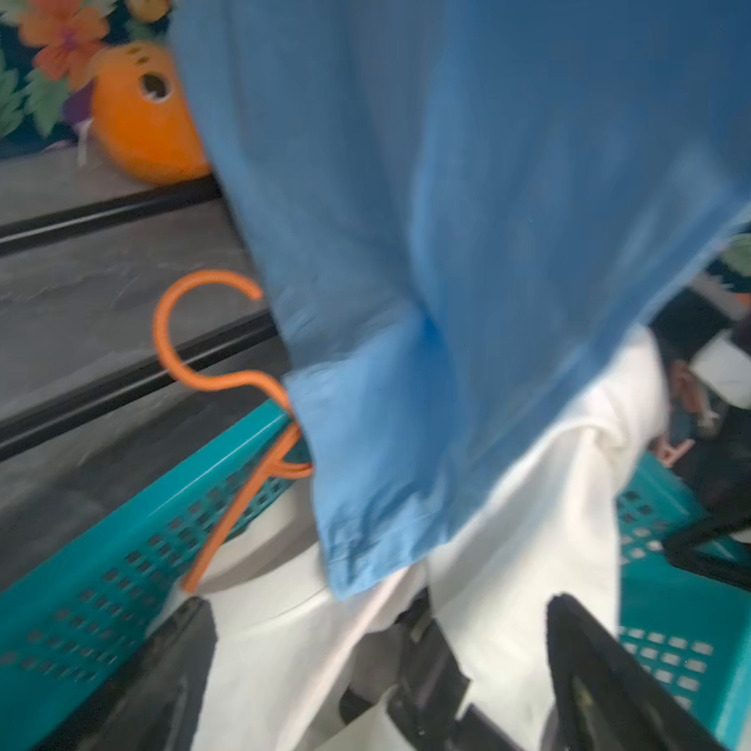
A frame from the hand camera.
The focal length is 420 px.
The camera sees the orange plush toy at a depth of 0.35 meters.
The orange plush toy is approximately 0.08 meters in width.
